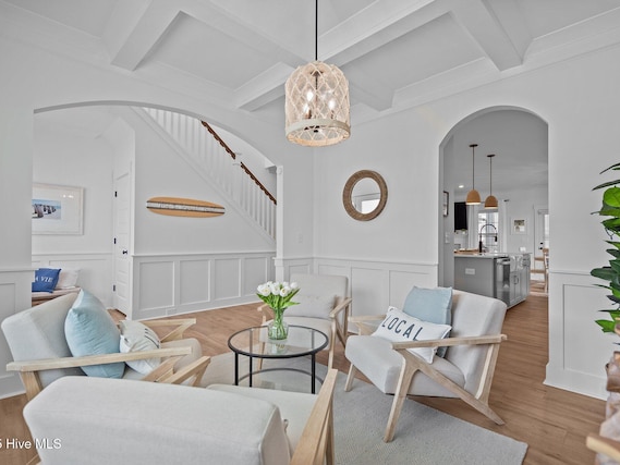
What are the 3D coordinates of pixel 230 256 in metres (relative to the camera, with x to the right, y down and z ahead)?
(-1.36, 0.41, 5.62)

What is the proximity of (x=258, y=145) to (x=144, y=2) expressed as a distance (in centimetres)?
204

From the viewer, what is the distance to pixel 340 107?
2.23 m

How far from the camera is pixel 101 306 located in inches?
77.3

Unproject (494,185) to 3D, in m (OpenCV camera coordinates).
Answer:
(5.11, -1.30, 9.07)

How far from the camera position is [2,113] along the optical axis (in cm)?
242

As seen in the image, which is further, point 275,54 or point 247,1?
point 275,54

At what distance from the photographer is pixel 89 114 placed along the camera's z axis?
178 inches

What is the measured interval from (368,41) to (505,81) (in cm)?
139

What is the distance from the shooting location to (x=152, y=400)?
72 cm

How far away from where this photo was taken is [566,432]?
6.52 feet

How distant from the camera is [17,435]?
195 cm

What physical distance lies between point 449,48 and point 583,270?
214 centimetres

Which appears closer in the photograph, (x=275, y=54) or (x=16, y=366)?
(x=16, y=366)

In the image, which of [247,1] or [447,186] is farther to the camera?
[447,186]

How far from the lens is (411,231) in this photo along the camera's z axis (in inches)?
145

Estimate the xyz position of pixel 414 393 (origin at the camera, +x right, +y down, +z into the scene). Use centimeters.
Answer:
(63, 97, 196)

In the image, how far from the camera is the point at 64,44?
8.71ft

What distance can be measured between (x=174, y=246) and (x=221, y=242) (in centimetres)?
79

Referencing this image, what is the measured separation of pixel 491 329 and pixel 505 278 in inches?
144

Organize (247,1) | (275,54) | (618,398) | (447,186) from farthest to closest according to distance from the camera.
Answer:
1. (447,186)
2. (275,54)
3. (247,1)
4. (618,398)

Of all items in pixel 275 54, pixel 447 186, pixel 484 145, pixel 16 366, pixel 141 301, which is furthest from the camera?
pixel 484 145

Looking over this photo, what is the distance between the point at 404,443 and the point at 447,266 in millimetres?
2271
